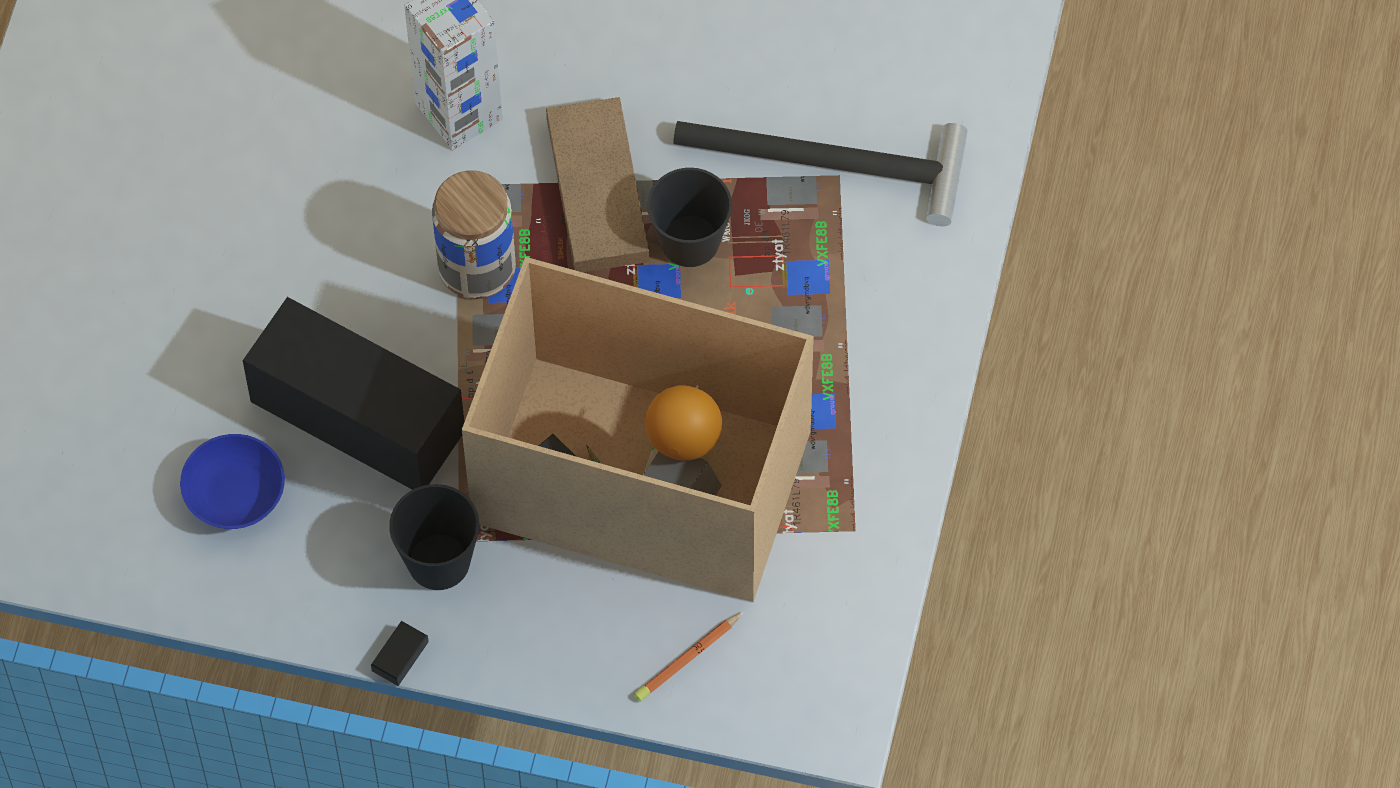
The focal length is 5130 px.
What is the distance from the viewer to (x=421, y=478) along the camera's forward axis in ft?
17.097

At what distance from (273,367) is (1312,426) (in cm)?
153.7

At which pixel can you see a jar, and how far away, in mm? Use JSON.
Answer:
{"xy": [473, 234], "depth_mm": 5212}

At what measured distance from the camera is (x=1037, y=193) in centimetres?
633.2

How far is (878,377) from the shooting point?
529.9 cm

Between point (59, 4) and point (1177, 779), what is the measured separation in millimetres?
1595

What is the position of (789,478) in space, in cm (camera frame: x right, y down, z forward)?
(9.1, 8.6, 520.2)

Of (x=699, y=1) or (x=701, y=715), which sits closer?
(x=701, y=715)

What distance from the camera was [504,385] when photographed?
5165 mm

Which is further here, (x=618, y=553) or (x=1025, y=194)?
(x=1025, y=194)

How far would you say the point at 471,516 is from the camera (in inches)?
202.73

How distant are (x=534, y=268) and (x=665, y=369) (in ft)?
0.656

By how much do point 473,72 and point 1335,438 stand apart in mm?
1385

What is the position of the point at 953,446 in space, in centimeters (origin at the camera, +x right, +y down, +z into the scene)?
(26.0, 5.4, 526.4)

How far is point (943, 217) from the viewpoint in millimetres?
5357

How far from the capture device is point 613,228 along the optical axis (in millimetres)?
5345

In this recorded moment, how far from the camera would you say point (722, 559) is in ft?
16.787
